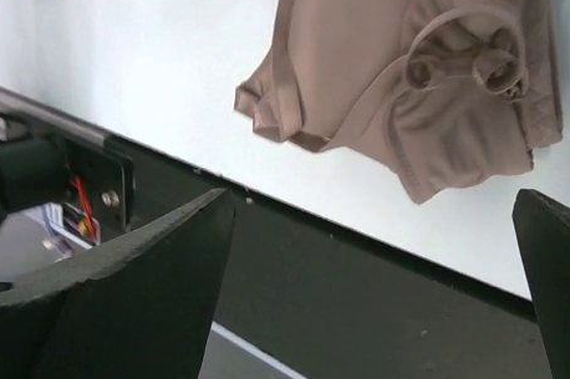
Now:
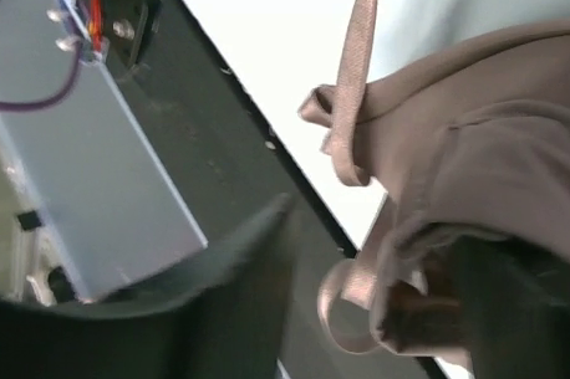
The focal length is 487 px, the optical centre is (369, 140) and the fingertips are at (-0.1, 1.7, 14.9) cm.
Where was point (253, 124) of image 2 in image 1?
[229, 194]
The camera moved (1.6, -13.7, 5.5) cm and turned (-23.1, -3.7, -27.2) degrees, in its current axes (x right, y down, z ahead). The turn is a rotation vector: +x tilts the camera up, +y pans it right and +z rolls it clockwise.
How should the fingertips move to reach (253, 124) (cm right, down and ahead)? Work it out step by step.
In image 1: (229, 194)
Lens distortion: small
Corrected for the turn = (229, 194) rotated by (23.1, 3.7, 27.2) degrees = (292, -66)
Parallax in y = -66 - 124 = -190 px
Pixels from centre = -66 - 140 = -206 px
Depth = (focal length × move down - pixels from centre × move ahead) / parallax = (487 × (-13.7) - (-206) × 5.5) / (-190) = (-6671.9 - (-1133)) / (-190) = -5538.9 / (-190) = 29.2 cm
Right of the camera = (x - centre x) × depth / focal length = (253 - 369) × 29.2 / 487 = -7.0 cm
Down from the camera = (y - centre y) × depth / focal length = (124 - 140) × 29.2 / 487 = -1.0 cm
From the fingertips = (right, down, depth) - fingertips = (-7.0, -1.0, 29.2) - (-0.1, 1.7, 14.9) = (-6.9, -2.7, 14.3) cm
Between the fingers? no
